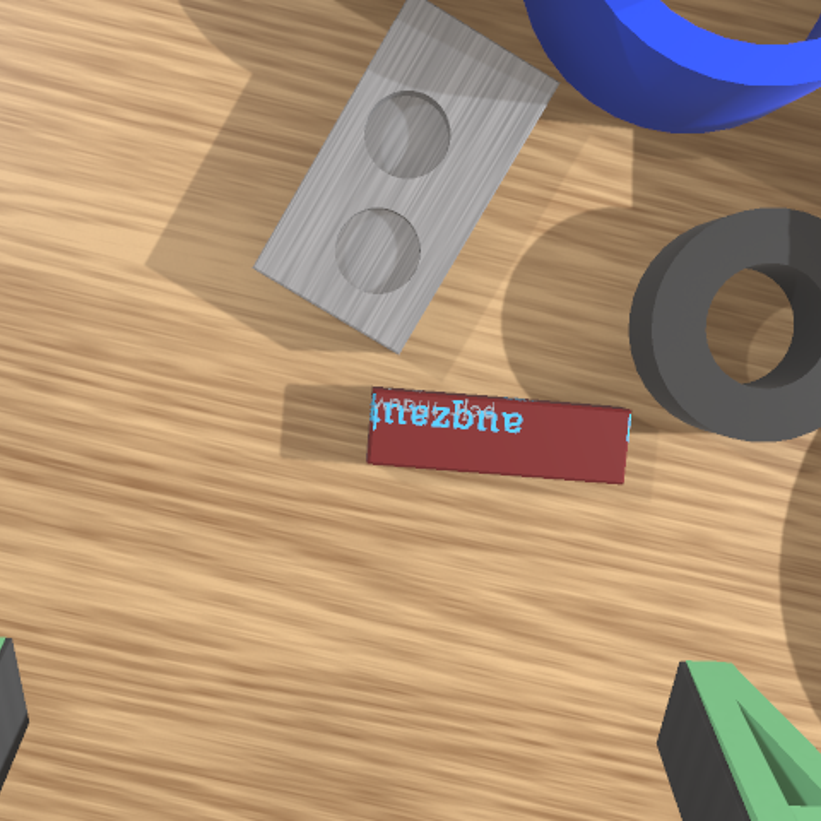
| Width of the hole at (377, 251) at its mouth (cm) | 2.2 cm |
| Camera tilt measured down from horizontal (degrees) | 84 degrees |
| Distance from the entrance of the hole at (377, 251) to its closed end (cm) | 0.3 cm |
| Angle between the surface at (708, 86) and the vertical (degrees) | 1 degree |
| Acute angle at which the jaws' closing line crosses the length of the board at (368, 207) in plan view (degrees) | 62 degrees |
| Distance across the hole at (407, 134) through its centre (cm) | 2.2 cm |
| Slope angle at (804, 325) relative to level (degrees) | 90 degrees |
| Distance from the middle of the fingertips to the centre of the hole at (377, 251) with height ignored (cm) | 5.5 cm |
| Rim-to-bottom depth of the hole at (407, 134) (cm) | 0.5 cm |
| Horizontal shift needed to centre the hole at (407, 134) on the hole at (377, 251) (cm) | 3.0 cm |
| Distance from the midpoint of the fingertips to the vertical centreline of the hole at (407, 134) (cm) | 8.5 cm |
